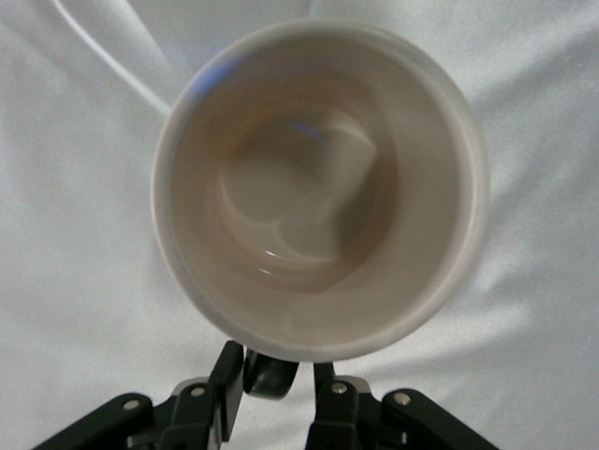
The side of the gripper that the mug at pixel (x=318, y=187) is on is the right.
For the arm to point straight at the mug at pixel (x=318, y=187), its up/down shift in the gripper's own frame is 76 mm up.
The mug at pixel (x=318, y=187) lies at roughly 177 mm from the camera.
